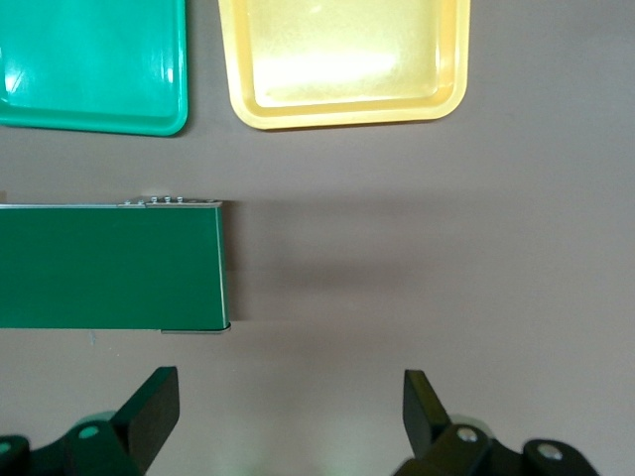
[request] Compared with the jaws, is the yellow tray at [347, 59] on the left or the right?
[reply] right
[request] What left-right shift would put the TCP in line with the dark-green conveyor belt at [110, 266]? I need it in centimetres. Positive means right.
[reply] -22.8
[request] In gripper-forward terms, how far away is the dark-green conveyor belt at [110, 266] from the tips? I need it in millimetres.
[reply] 280
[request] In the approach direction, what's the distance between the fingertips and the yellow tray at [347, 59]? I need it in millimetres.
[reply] 307
